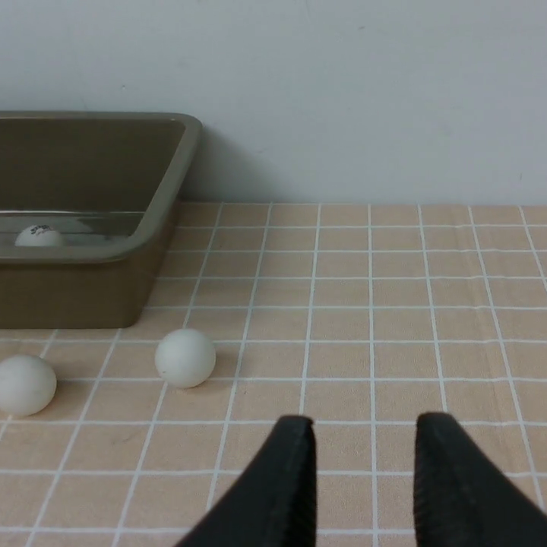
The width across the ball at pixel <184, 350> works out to 4 cm.
